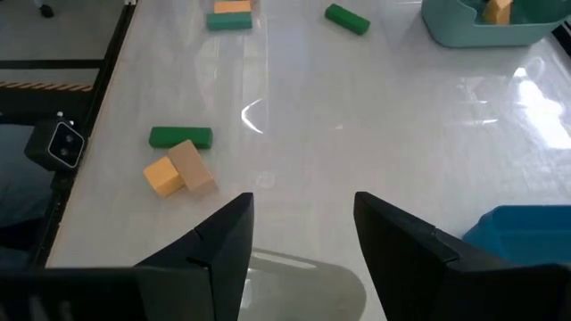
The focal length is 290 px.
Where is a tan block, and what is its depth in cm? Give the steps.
Pixel: (163, 176)
Edge pixels: (154, 163), (173, 192)
Size in the image = sqrt((173 - 154)^2 + (192 - 163)^2) = 35 px
Actual size: about 3.9 cm
Depth = focal length * actual size / size in the image = 290 * 3.9 / 35 = 32.3 cm
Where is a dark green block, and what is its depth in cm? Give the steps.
Pixel: (236, 20)
Edge pixels: (207, 22), (250, 20)
Size in the image = sqrt((250 - 207)^2 + (22 - 20)^2) = 43 px
Actual size: about 7.0 cm
Depth = focal length * actual size / size in the image = 290 * 7.0 / 43 = 47.2 cm
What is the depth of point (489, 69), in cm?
44.1
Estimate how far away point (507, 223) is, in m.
0.297
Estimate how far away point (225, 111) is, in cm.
39.4
